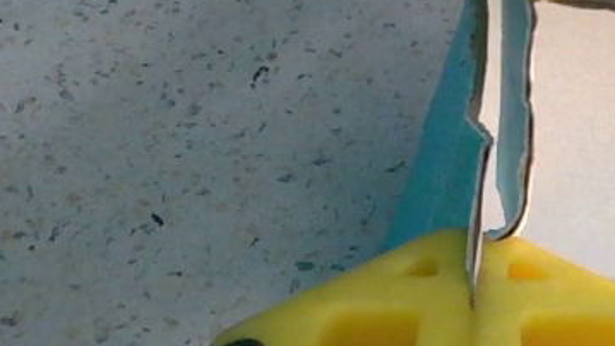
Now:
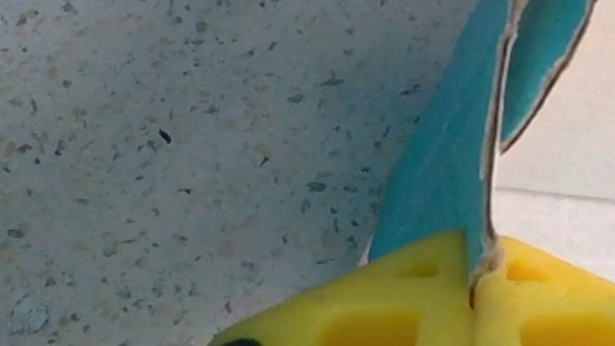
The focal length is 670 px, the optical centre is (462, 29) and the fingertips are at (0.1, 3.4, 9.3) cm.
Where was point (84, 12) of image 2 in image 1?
[80, 98]
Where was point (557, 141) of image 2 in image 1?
[537, 219]
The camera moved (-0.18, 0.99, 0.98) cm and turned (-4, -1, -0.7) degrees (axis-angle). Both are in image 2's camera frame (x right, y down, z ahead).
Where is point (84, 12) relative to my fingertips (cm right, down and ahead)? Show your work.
Same point in image 1: (80, 98)
Lens distortion: small
With the camera's turn undone = (80, 98) rotated by (4, 1, 0.7) degrees = (96, 46)
Shift in y = 46 − 12 = 34 px
Pixels from centre = 46 − 29 = 17 px
Depth = (focal length × move down − pixels from centre × move ahead) ÷ shift = (670 × 0.99 − 17 × 0.98) ÷ 34 = (663.3 − 16.66) ÷ 34 = 646.64 ÷ 34 = 19.0 cm
Right of the camera = (x − centre x) × depth ÷ focal length = (84 − 462) × 19.0 ÷ 670 = -10.7 cm
Down from the camera = (y − centre y) × depth ÷ focal length = (12 − 29) × 19.0 ÷ 670 = -0.5 cm
From the fingertips = (right, down, depth) − fingertips = (-10.7, -0.5, 19.0) − (0.1, 3.4, 9.3) = (-10.8, -3.9, 9.7) cm
Between the fingers? no
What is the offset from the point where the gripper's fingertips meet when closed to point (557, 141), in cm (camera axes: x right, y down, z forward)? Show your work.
Same point in image 1: (537, 219)
Lens distortion: small
With the camera's turn undone = (537, 219) rotated by (4, 1, 0.7) degrees = (545, 171)
Shift in y = 171 − 141 = 30 px
Pixels from centre = 171 − 29 = 142 px
Depth = (focal length × move down − pixels from centre × move ahead) ÷ shift = (670 × 0.99 − 142 × 0.98) ÷ 30 = (663.3 − 139.16) ÷ 30 = 524.14 ÷ 30 = 17.5 cm
Right of the camera = (x − centre x) × depth ÷ focal length = (557 − 462) × 17.5 ÷ 670 = 2.5 cm
Down from the camera = (y − centre y) × depth ÷ focal length = (141 − 29) × 17.5 ÷ 670 = 2.9 cm
From the fingertips = (right, down, depth) − fingertips = (2.5, 2.9, 17.5) − (0.1, 3.4, 9.3) = (2.4, -0.5, 8.2) cm
Between the fingers? no
